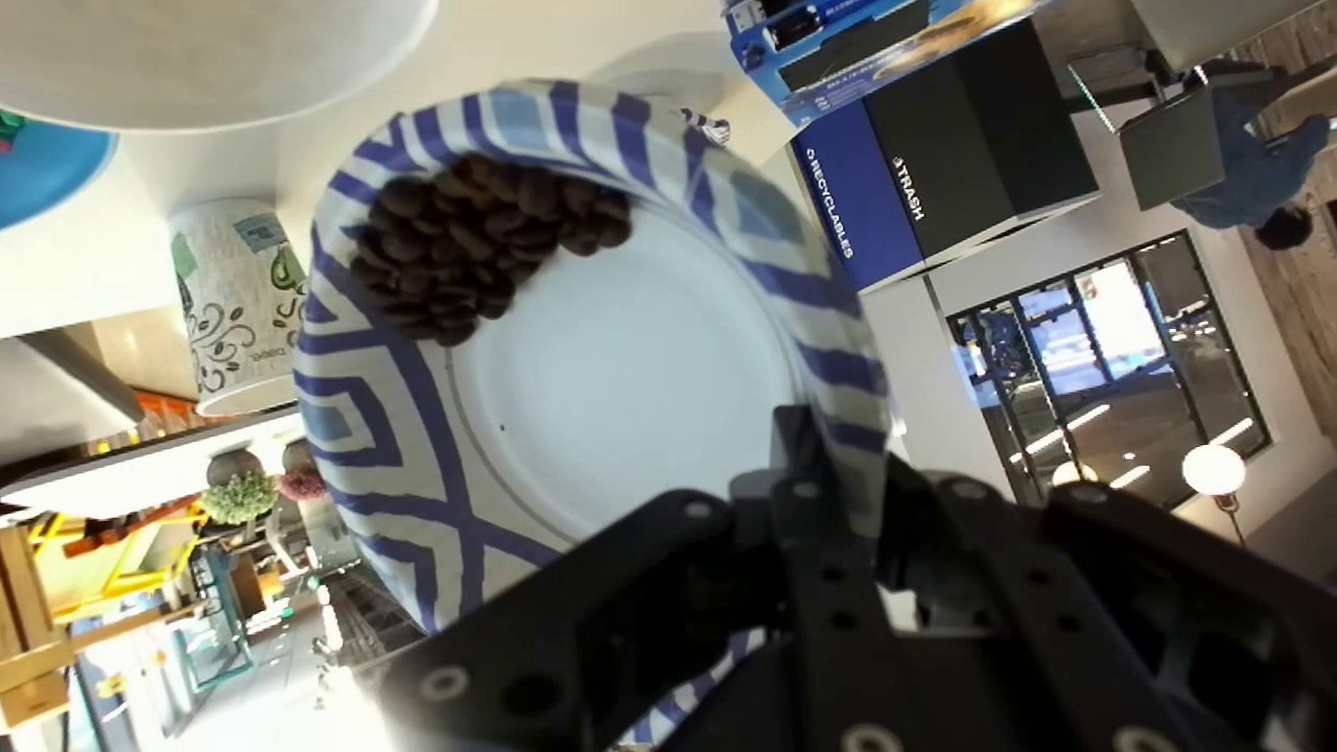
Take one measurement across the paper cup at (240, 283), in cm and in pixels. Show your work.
True size ~ 12.7 cm
Edge pixels: (227, 199), (261, 409)
Size in pixels = sqrt((261 - 227)**2 + (409 - 199)**2) = 213 px
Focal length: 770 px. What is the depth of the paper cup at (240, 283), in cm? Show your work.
Depth = focal length * true size / size in pixels = 770 * 12.7 / 213 = 45.9 cm
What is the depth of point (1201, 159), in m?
3.131
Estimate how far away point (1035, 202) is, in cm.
207.9
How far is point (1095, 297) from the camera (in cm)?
412.3
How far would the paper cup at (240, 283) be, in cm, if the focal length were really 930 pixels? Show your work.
Depth = focal length * true size / size in pixels = 930 * 12.7 / 213 = 55.5 cm
